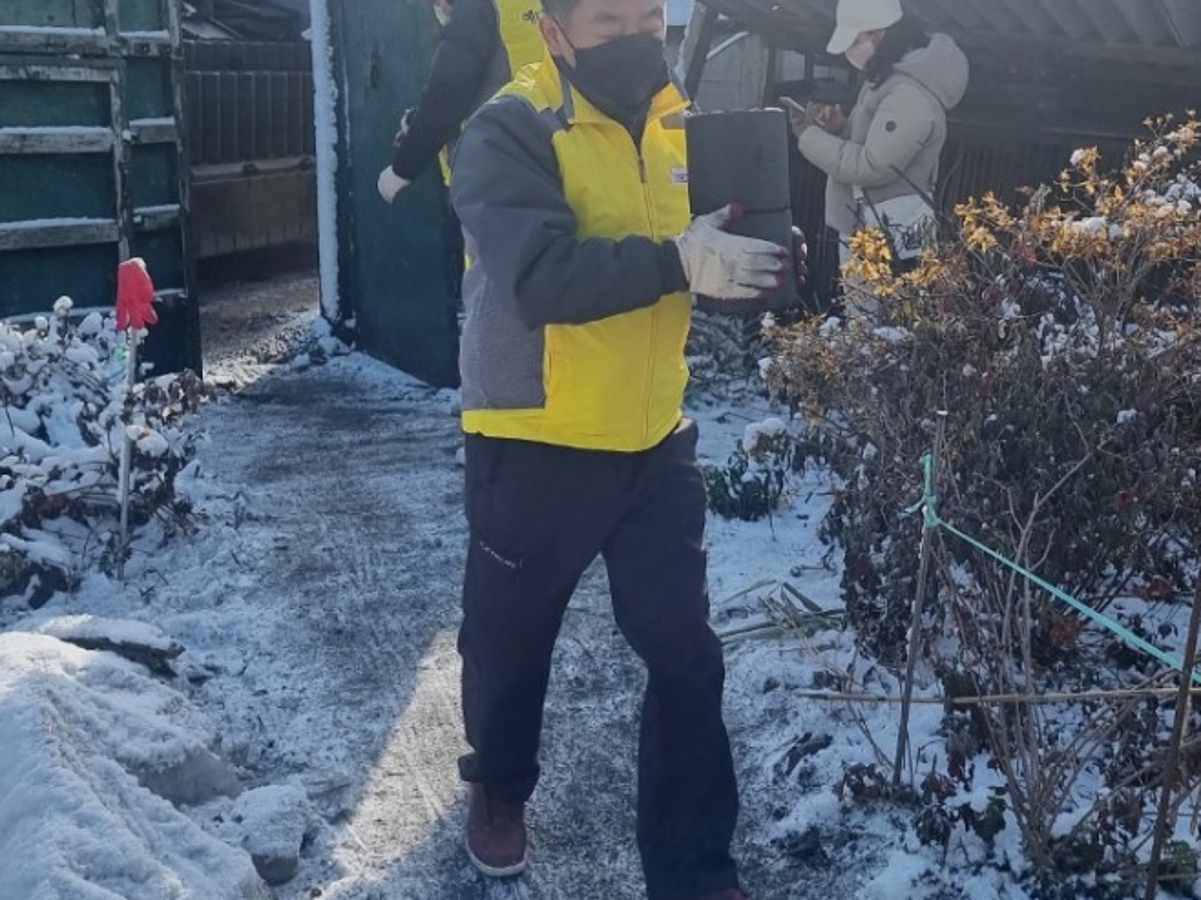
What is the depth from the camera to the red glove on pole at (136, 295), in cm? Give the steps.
Edge pixels: (132, 256), (138, 333)
Physical size across the view: about 22.1 cm
Apparent size = sqrt((138 - 132)^2 + (333 - 256)^2) = 77 px
Focal length: about 1360 px
Depth = focal length * physical size / apparent size = 1360 * 22.1 / 77 = 390.3 cm
